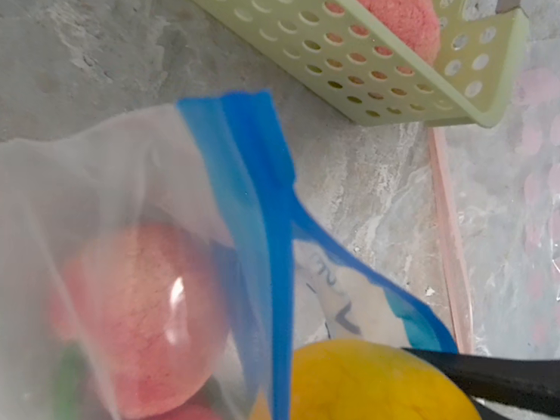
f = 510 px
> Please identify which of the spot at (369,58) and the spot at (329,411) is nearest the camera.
The spot at (329,411).
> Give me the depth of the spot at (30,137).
Approx. 19.8 centimeters.
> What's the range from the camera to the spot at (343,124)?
Approx. 29.3 centimeters.
